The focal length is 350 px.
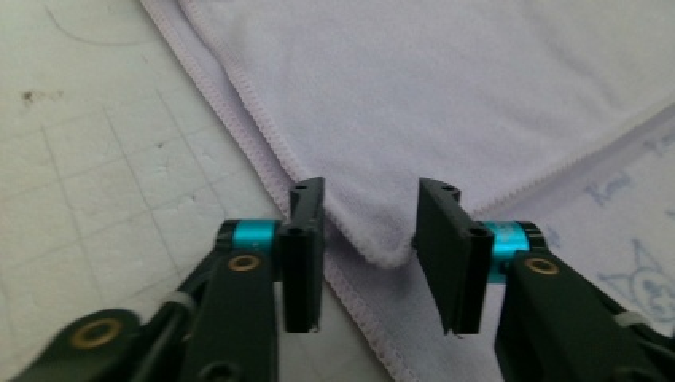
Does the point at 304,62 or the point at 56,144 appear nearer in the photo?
the point at 56,144

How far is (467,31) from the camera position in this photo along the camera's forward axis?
19.1 cm

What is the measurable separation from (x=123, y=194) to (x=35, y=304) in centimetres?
3.7

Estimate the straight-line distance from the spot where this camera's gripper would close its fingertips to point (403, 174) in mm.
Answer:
20

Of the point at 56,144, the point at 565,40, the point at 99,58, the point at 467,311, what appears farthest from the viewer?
the point at 565,40

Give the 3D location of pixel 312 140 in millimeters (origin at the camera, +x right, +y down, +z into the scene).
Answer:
(-9, -18, 122)

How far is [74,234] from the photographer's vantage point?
102 millimetres

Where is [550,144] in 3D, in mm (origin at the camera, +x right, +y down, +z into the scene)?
(95, -21, 155)

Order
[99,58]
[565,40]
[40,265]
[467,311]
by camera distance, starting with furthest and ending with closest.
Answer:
1. [565,40]
2. [99,58]
3. [40,265]
4. [467,311]

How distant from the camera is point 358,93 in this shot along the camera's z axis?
14.7 centimetres

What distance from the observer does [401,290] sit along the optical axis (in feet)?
0.320

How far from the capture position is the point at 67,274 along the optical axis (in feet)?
0.316

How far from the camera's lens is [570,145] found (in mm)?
156

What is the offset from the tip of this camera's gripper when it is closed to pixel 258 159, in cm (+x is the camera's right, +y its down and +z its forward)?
(-3.7, -1.8, 0.8)

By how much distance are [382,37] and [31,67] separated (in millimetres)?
150

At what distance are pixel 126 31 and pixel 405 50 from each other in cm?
12.9

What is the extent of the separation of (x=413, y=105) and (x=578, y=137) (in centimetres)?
8.2

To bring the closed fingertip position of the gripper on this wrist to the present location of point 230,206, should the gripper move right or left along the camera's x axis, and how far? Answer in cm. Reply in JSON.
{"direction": "left", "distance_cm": 4.6}

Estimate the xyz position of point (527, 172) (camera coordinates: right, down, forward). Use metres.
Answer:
(0.075, -0.007, 0.136)

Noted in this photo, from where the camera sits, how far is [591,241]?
13.4 centimetres

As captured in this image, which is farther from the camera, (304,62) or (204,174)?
(304,62)

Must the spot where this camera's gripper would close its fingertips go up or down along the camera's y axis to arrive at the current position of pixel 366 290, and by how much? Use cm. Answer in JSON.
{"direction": "down", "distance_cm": 2.4}

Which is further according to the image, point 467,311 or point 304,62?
point 304,62

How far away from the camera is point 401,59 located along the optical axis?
6.63 inches

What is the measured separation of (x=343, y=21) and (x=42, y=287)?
15.9cm

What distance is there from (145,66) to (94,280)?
3.58 inches

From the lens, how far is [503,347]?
71mm
